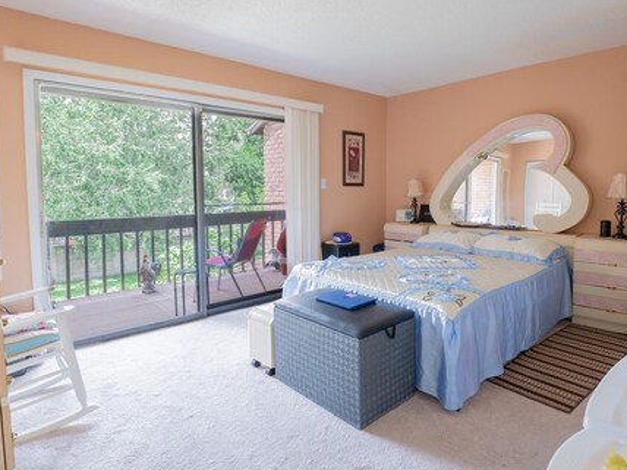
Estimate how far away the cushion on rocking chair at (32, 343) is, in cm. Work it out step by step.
Endpoints: (3, 351), (60, 335)
Actual size ≈ 30.2 cm
Size in pixels = √((60 - 3)² + (351 - 335)²) = 59 px
Focal length ≈ 390 px
Distance from the camera = focal length × actual size / size in pixels = 390 × 30.2 / 59 = 199.6 cm
